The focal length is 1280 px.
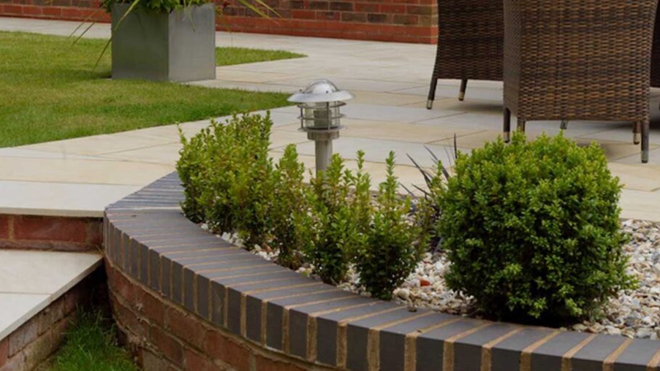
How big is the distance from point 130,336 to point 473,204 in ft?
3.48

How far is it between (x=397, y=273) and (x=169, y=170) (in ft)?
5.65

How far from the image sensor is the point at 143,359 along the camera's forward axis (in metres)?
3.07

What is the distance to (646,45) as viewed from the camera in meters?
4.73

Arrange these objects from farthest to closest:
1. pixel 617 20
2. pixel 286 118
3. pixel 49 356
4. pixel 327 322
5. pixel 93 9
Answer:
1. pixel 93 9
2. pixel 286 118
3. pixel 617 20
4. pixel 49 356
5. pixel 327 322

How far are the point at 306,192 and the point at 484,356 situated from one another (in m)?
0.87

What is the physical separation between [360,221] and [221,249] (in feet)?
1.26

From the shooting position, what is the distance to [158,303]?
2928 millimetres

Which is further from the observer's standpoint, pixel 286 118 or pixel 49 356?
pixel 286 118

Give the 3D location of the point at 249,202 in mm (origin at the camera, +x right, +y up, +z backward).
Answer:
(-188, -40, -3011)

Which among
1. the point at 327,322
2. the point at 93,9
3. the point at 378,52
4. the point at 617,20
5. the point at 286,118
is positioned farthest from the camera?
the point at 93,9

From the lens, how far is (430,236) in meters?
2.81

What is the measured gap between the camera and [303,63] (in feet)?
28.0

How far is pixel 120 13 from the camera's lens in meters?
7.41

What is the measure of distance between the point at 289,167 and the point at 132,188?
890mm

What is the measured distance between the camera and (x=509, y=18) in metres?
5.06

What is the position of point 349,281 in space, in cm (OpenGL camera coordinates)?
(4, -21, -278)

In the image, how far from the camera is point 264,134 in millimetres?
3641

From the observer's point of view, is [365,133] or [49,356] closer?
[49,356]

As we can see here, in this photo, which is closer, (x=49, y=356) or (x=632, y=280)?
(x=632, y=280)

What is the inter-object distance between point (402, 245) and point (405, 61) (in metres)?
6.40

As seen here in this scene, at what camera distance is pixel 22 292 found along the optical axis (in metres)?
3.14

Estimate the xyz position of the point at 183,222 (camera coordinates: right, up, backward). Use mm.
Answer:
(-364, -92, -3196)
